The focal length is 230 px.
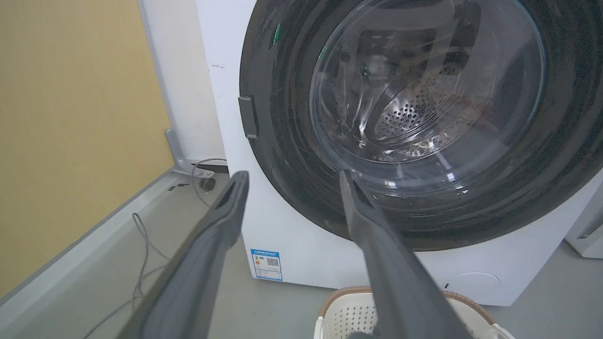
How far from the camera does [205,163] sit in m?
1.103

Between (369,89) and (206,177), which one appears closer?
(369,89)

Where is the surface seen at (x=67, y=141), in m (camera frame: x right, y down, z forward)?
(-0.657, -0.062, 0.629)

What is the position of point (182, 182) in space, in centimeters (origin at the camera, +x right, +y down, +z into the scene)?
(-54.7, 9.0, 108.5)

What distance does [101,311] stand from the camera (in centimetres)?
56.0

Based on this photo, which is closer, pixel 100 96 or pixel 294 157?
pixel 294 157

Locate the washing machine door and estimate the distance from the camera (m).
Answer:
[278, 155], 0.359 m

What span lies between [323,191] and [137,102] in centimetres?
82.4

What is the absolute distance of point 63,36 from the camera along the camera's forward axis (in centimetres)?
58.5

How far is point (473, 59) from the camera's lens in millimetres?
303

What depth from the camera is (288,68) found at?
30.9 centimetres

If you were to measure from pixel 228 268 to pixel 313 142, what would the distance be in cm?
48.8

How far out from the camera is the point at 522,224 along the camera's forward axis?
12.89 inches

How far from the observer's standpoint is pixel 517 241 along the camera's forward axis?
0.393 metres

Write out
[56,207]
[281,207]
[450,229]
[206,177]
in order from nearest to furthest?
[450,229]
[281,207]
[56,207]
[206,177]

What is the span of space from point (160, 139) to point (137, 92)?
0.657ft

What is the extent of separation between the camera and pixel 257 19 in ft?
0.900

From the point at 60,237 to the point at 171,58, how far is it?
69.6 cm
